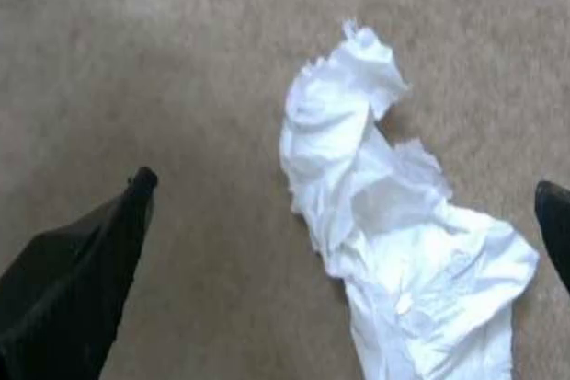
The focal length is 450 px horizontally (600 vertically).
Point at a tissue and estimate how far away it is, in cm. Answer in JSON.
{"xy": [404, 285], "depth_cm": 18.5}
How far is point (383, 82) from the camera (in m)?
0.229
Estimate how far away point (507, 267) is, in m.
0.184
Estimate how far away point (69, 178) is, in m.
0.223
